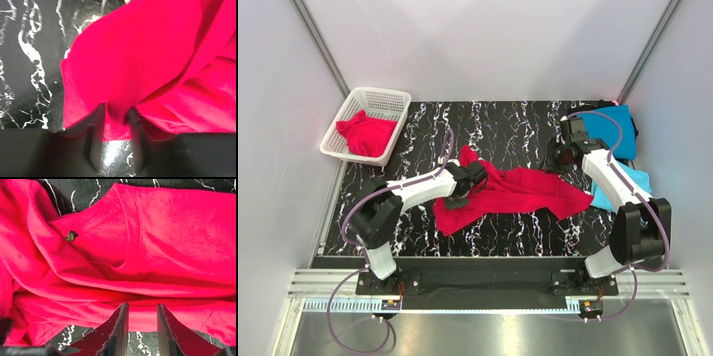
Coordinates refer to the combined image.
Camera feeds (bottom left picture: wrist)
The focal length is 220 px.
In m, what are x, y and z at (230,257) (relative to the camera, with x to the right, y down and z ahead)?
(0.116, -0.011, 0.217)

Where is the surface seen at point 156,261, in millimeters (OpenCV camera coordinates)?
(44, -7, 252)

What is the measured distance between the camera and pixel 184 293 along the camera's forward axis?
0.772 feet

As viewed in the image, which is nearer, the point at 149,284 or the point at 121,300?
the point at 149,284

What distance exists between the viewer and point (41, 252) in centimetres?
28.2

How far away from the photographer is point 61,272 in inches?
10.91

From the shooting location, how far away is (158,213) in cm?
23.5

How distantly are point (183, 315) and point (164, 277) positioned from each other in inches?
1.87

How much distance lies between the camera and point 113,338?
0.09m

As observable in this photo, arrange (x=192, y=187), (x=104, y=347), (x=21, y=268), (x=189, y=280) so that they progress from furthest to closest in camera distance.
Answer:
(x=21, y=268) > (x=189, y=280) > (x=192, y=187) > (x=104, y=347)

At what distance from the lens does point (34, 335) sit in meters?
0.39

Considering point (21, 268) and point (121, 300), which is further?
point (21, 268)

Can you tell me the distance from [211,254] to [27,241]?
22.8 centimetres

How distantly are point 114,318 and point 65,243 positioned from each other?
0.633 ft

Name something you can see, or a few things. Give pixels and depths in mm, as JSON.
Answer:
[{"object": "crimson-red t-shirt", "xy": [187, 243], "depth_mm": 232}]

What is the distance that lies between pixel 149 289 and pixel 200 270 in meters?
0.06

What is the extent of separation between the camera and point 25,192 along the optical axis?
300 millimetres

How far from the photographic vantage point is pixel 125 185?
0.24m
